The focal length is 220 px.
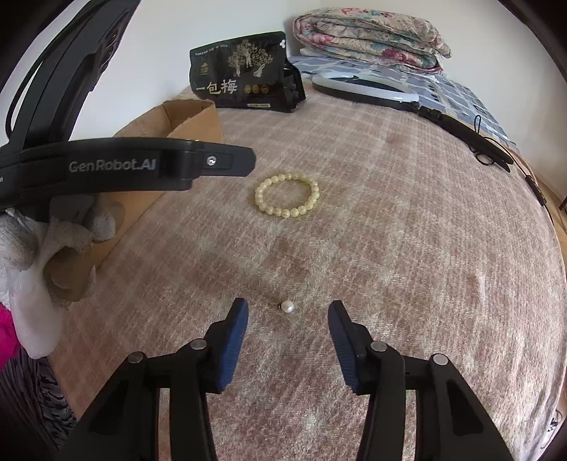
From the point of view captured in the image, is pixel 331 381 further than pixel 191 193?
No

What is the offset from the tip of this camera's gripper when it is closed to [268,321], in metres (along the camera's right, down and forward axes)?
(-0.012, 0.015, 0.014)

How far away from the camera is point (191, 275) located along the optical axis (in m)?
0.167

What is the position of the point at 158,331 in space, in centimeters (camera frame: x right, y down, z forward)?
(-10.1, 6.7, 14.3)

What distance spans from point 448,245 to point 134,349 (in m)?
0.289

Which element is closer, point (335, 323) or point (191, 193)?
point (335, 323)

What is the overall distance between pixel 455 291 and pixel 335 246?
111 mm

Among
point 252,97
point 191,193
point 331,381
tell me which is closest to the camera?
point 331,381

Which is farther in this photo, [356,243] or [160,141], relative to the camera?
[356,243]

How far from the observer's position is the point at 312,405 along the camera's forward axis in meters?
0.110

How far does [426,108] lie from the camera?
0.294 meters

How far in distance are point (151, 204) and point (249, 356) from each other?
203mm

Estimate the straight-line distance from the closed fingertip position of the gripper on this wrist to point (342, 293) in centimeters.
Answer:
4.4

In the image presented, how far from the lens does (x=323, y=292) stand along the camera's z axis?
0.151 m

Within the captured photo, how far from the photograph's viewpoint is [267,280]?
0.524 ft

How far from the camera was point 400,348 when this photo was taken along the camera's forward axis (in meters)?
0.123

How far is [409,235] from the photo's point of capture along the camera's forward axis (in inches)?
6.60

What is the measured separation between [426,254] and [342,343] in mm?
123

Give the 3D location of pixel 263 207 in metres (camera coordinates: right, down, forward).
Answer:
(-0.019, -0.034, 0.193)

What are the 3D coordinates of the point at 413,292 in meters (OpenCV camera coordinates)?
(0.096, 0.035, 0.142)

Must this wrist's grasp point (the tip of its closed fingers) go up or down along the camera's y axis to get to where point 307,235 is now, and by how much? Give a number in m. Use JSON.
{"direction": "up", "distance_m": 0.045}

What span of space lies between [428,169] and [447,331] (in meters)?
0.194

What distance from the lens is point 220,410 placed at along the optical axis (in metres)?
0.111

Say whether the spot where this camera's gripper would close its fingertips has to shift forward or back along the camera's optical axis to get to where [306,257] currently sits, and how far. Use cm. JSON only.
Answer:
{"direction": "forward", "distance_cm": 3.7}

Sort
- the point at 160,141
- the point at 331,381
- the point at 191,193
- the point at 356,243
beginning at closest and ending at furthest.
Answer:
1. the point at 160,141
2. the point at 331,381
3. the point at 356,243
4. the point at 191,193

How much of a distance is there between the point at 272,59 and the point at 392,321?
37.9 centimetres

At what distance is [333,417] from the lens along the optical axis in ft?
0.341
